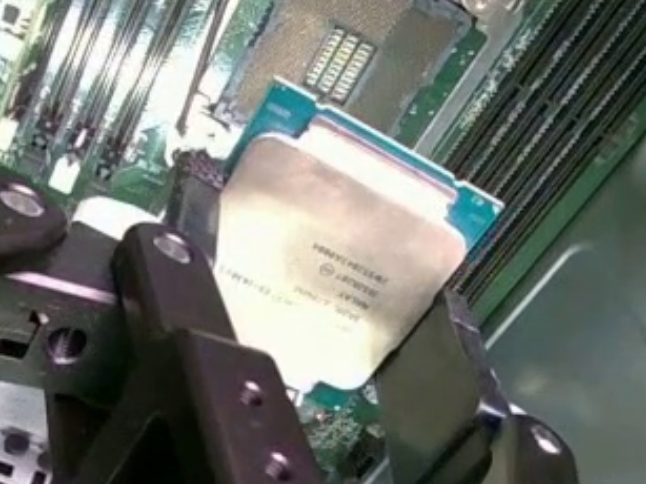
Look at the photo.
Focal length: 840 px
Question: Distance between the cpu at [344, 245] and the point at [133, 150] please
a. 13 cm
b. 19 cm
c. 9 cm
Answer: a.

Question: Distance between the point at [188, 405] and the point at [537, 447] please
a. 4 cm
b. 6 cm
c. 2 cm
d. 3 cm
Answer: b.

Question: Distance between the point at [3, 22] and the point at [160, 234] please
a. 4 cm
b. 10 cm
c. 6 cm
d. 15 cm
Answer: d.

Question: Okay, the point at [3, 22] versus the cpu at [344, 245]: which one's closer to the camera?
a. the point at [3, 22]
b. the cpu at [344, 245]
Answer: b.

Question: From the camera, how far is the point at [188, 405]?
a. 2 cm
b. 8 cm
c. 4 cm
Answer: b.

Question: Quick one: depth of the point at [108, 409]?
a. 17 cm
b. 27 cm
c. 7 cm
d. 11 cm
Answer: d.

